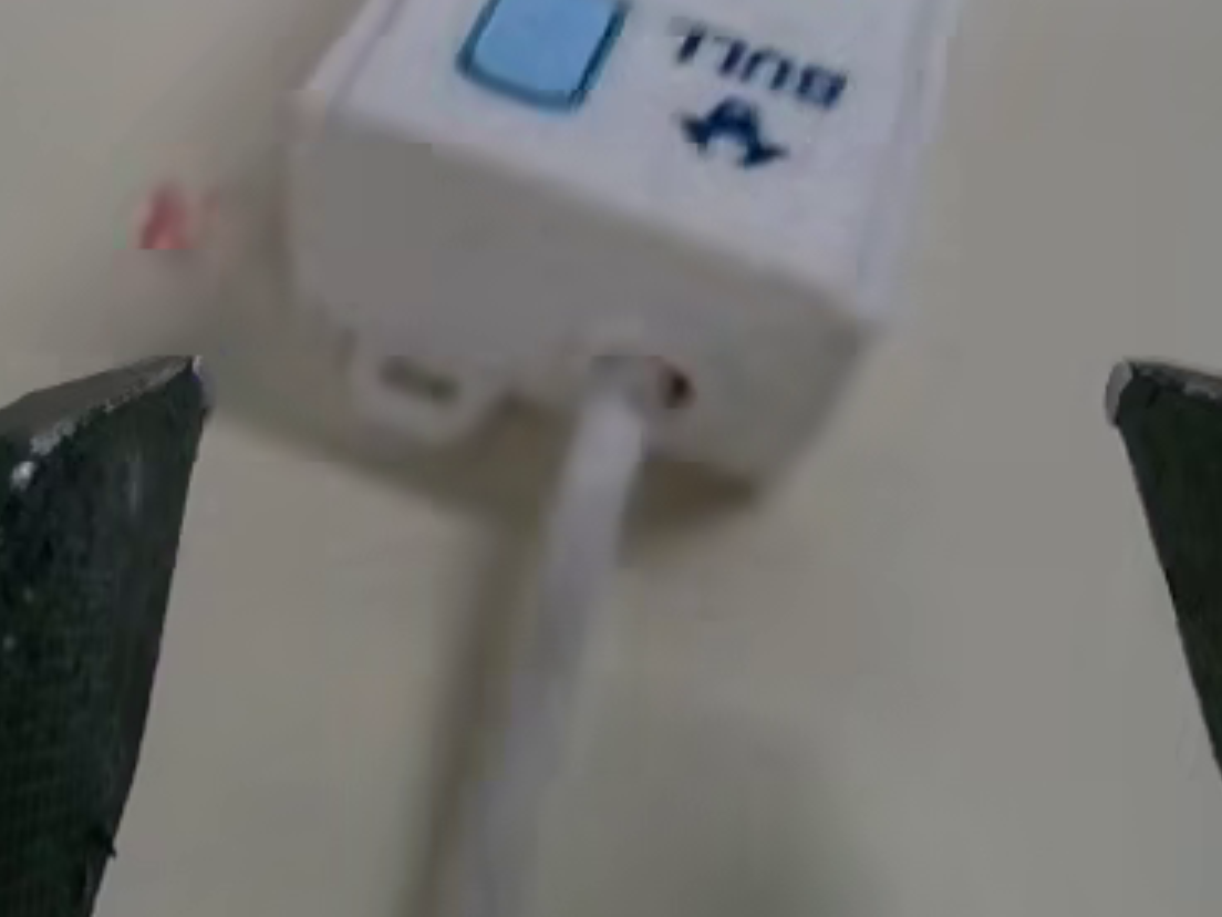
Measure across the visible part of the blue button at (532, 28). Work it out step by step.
Real span ≈ 1.2 cm
Opposite edges: (490, 7), (603, 64)
Span in the image = √((603 - 490)² + (64 - 7)²) = 127 px
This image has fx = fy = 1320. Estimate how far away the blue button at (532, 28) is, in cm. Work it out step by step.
Distance from the camera = focal length · real span / span in the image = 1320 · 1.2 / 127 = 12.5 cm
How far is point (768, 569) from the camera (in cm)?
13.2
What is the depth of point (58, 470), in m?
0.075
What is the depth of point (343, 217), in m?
0.125
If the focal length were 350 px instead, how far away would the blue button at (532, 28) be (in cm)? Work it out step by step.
Distance from the camera = focal length · real span / span in the image = 350 · 1.2 / 127 = 3.3 cm
